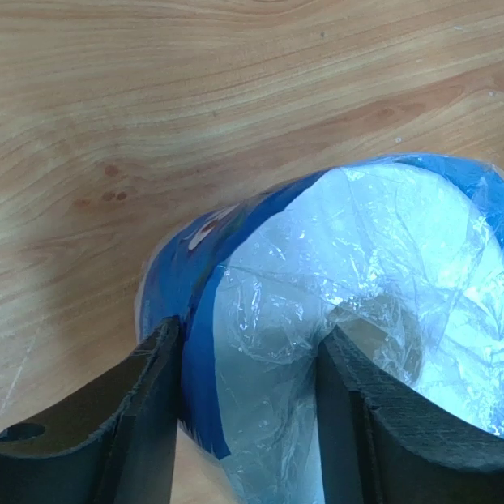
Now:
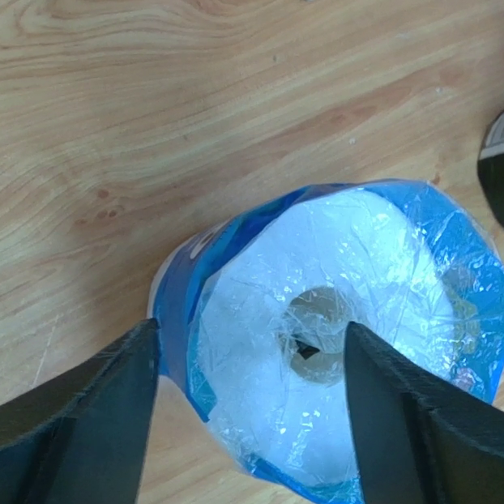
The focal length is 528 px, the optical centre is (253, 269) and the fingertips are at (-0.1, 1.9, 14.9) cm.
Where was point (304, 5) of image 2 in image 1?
out of view
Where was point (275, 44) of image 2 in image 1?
[325, 18]
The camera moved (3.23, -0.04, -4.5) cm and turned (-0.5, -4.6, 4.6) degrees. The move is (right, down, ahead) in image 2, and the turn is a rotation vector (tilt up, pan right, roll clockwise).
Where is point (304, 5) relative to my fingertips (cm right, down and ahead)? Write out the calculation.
Same point in image 1: out of view, so can't triangulate
Depth by eye ≈ 30.1 cm
Right of the camera ≈ 2.9 cm
Down from the camera ≈ -15.2 cm
Offset = (right, down, depth) − fingertips = (2.9, -15.2, 30.1) − (-0.1, 1.9, 14.9) = (3.0, -17.1, 15.2) cm
Would the fingertips close on that exact spot? no
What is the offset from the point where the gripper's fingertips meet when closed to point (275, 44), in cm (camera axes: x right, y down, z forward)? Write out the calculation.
Same point in image 1: (325, 18)
Lens distortion: small
Corrected for the turn = (325, 18) rotated by (0.5, 4.6, -4.6) degrees = (348, 2)
Disparity in x = 348 − 275 = 73 px
Pixels from centre = 348 − 253 = 95 px
Depth = (focal length × move right − pixels from centre × move ahead) / disparity = (528 × 3.23 − 95 × (-4.5)) / 73 = (1705.44 − (-427.5)) / 73 = 2132.94 / 73 = 29.2 cm
Right of the camera = (x − centre x) × depth / focal length = (275 − 253) × 29.2 / 528 = 1.2 cm
Down from the camera = (y − centre y) × depth / focal length = (44 − 269) × 29.2 / 528 = -12.4 cm
Offset = (right, down, depth) − fingertips = (1.2, -12.4, 29.2) − (-0.1, 1.9, 14.9) = (1.3, -14.3, 14.3) cm
Would the fingertips close on that exact spot? no
